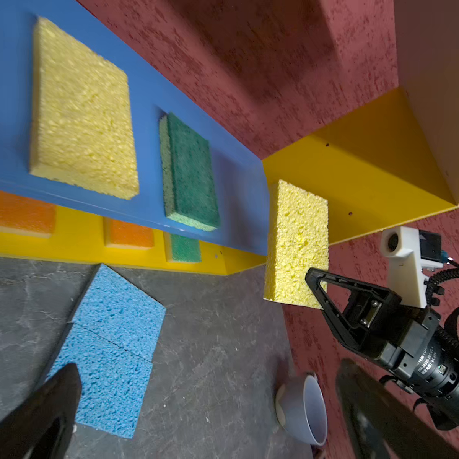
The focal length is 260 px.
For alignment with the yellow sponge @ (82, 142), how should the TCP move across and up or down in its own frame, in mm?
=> Left by 89 mm / up by 56 mm
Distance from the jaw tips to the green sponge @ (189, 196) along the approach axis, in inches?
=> 7.5 in
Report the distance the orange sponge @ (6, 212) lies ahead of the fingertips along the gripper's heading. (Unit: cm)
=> 17.0 cm
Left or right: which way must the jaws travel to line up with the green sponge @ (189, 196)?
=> Left
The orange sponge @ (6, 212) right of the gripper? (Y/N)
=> N
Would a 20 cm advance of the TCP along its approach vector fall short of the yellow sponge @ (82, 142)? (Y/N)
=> N
